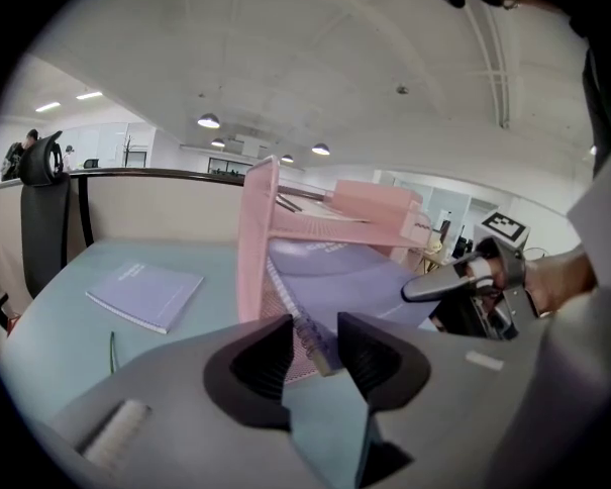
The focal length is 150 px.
the spot at <230, 192> depth from viewpoint (centimeters): 55
the spot at <438, 139> camera range (centimeters): 216
nearer item, the spot at <348, 150> vs the spot at <218, 271>: spot at <218, 271>
the spot at <196, 118> range from camera (centimeters): 327
depth to the spot at <378, 166> (centimeters): 353
depth at the spot at <328, 102> (centimeters): 285
